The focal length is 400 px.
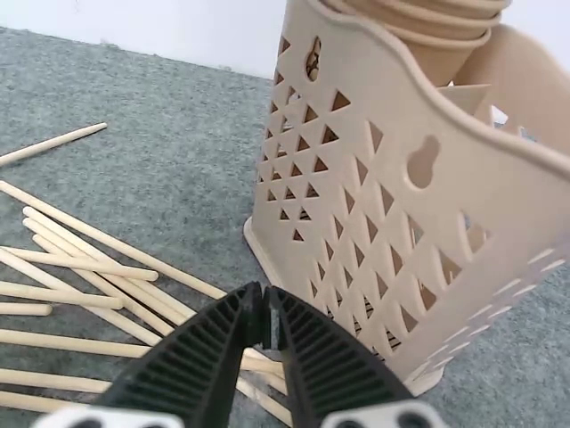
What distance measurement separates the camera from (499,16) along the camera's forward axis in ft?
0.468

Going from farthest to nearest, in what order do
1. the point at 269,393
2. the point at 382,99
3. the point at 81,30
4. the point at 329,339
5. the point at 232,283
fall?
the point at 81,30 > the point at 232,283 > the point at 269,393 > the point at 382,99 > the point at 329,339

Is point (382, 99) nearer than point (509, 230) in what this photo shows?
No

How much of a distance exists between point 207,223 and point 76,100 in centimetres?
16.7

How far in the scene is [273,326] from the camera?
4.66 inches

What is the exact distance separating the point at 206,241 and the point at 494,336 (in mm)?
187

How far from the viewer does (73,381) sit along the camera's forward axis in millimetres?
178

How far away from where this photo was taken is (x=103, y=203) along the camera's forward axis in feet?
0.839

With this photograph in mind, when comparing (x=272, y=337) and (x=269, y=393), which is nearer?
(x=272, y=337)

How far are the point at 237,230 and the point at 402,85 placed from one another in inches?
6.53

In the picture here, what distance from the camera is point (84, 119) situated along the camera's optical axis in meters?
0.310

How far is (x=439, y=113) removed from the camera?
0.367 feet

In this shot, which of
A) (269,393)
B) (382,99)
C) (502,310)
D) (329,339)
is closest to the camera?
(329,339)

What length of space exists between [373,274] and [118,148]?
22.4 centimetres

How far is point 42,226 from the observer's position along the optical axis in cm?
22.9

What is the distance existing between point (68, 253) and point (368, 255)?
0.542 feet

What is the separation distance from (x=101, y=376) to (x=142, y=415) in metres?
0.132

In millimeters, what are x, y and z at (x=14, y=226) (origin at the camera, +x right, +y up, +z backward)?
(-159, -7, -230)

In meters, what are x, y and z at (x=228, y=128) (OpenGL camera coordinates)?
(-0.056, 0.073, -0.343)

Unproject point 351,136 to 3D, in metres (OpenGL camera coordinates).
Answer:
(0.022, 0.029, -0.150)

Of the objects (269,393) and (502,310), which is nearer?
(502,310)

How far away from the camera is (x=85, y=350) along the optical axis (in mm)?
187

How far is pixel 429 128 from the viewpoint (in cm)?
11.7
